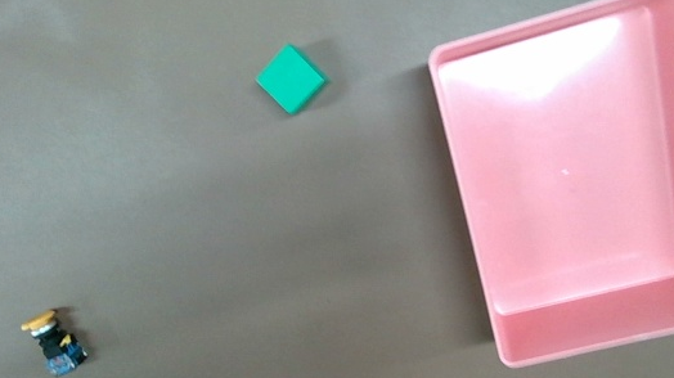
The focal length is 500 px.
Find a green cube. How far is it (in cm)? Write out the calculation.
Position in the image: (292, 79)
Edge pixels: (272, 60), (311, 98)
Size in pixels = √((311 - 272)² + (98 - 60)²) = 54 px
True size ≈ 5.1 cm
Depth = focal length × true size / size in pixels = 500 × 5.1 / 54 = 47.2 cm
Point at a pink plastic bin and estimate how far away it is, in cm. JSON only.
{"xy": [585, 115], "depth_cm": 52.5}
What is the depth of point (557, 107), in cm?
52.4
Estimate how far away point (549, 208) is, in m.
0.558
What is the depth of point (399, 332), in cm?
61.6
